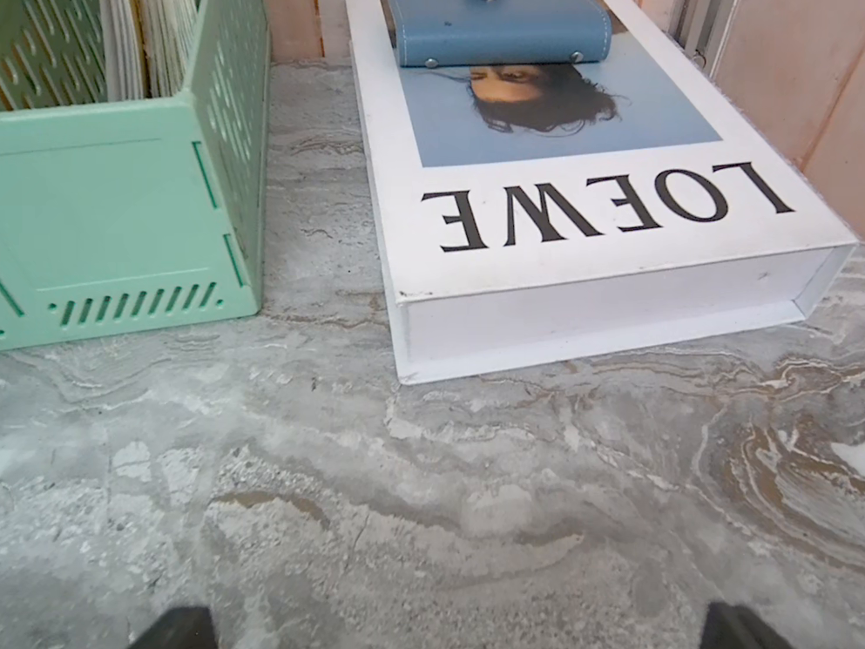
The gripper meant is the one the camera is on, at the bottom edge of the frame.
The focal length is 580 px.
Along the approach direction, how far is the matt card-covered book past the fingertips, in cm? Roughly is fine. Reply in plain English. Close to 15 cm.
Relative to the gripper's current aim, how far over and up or down is the matt card-covered book, in cm? Roughly is fine. Reply in plain English. Jog 5 cm to the right and 2 cm up.
